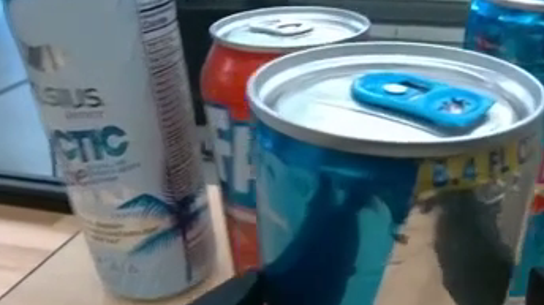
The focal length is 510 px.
**Question:** Is the spot at pixel [41, 289] nearer the camera than the spot at pixel [453, 285], or is it the reverse?
**Answer:** the spot at pixel [453, 285]

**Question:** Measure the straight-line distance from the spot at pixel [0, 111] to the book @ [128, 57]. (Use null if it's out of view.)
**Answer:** null

**Question:** Give a pixel on the white can, and its distance along the optical axis in inches. (Use null if it's out of view.)
**Answer:** [89, 100], 7.8 inches

**Question:** the red can further than 4 inches from cam
(Use null if it's out of view.)
**Answer:** yes

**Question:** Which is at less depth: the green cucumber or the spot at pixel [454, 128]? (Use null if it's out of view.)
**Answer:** null

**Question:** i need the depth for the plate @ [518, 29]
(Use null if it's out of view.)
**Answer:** null

**Question:** Estimate depth: the spot at pixel [103, 283].
**Answer:** ~9.8 inches

